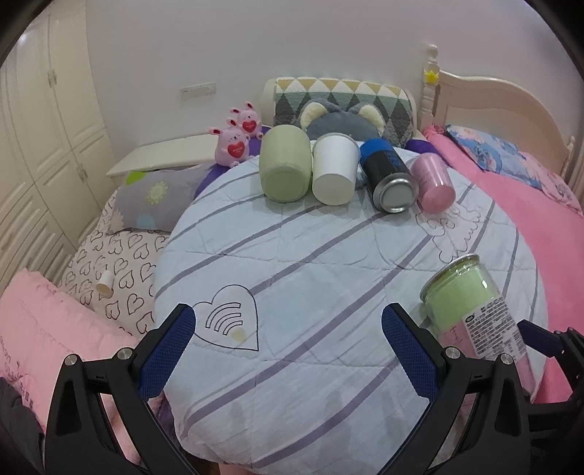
- If a cord tied at the lens exactly reached the green cup seen at (285, 170), would it be too short for the grey plush?
= yes
- If a pointer landed on the white paper cup seen at (334, 170) when it was meant for the pink cup seen at (433, 183), which direction would correct it, right or left?
= right
- Suppose the pink cup seen at (433, 183) gets bumped leftward in the photo. Does that move it toward the centre?
= yes
